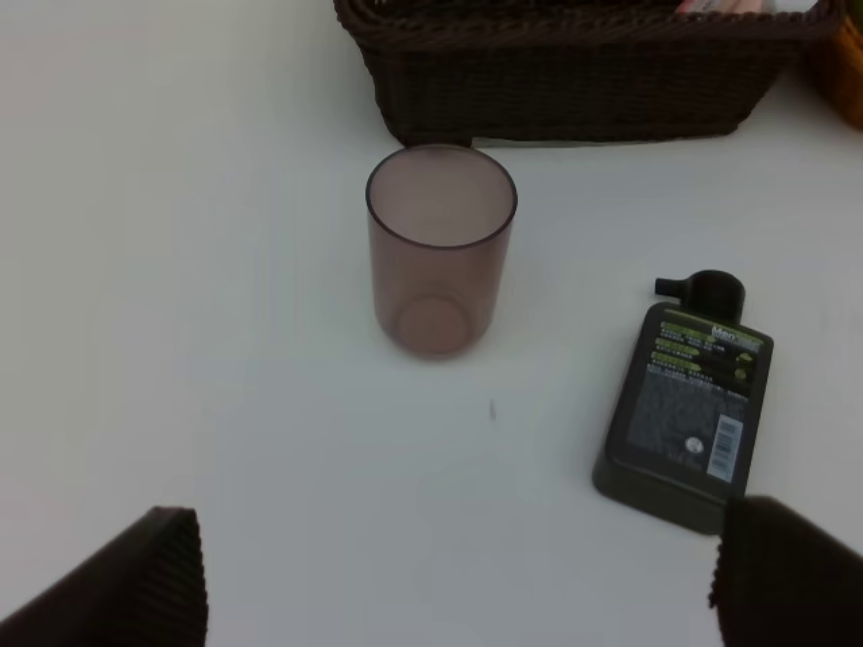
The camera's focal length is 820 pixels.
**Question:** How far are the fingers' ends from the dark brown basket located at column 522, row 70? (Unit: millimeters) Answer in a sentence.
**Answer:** The straight-line distance between the gripper tips and the dark brown basket located at column 522, row 70 is 393 millimeters.

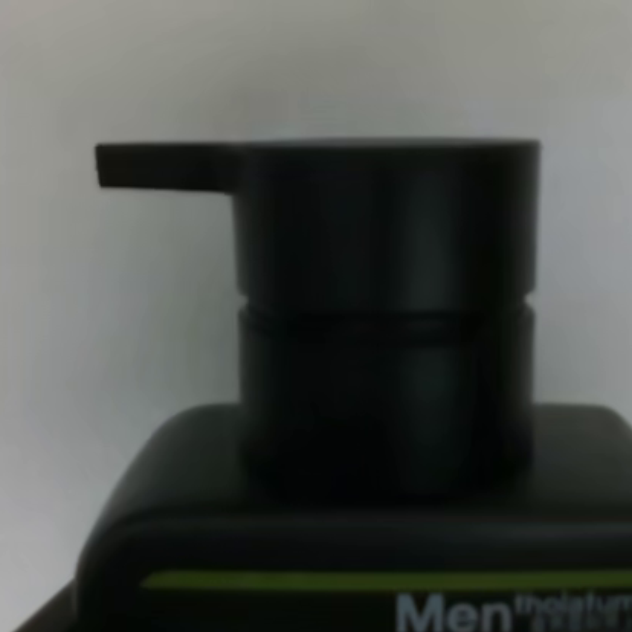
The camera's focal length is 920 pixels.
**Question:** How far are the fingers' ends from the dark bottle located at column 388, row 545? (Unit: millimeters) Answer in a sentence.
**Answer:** The straight-line distance between the gripper tips and the dark bottle located at column 388, row 545 is 35 millimeters.

